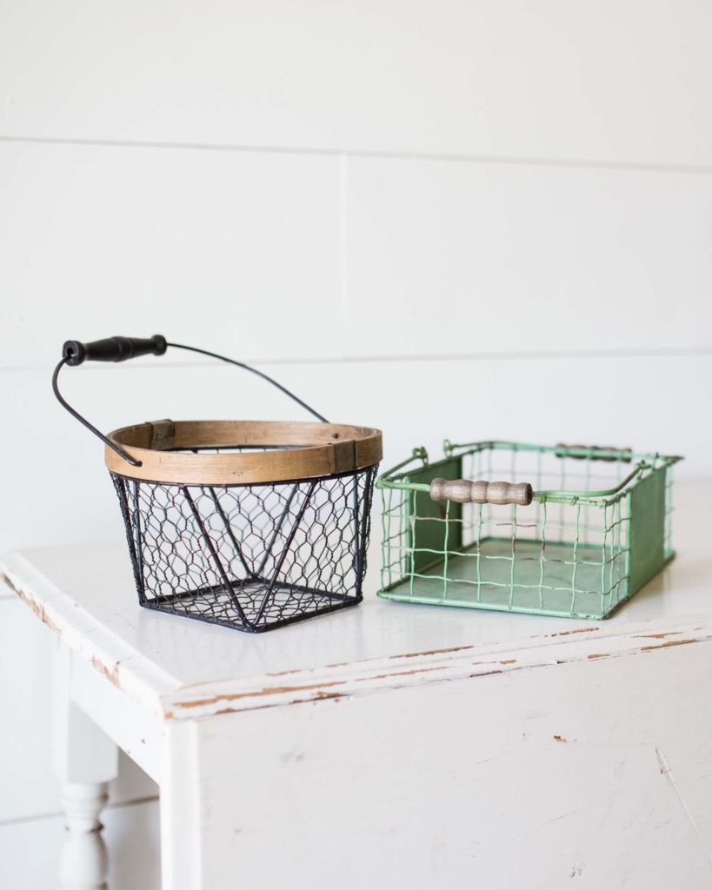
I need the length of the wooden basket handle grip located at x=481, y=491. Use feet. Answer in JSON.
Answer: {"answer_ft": 0.3}
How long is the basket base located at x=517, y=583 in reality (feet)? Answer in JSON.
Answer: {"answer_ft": 0.9}
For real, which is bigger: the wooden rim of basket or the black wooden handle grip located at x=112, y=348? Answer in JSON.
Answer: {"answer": "wooden rim of basket"}
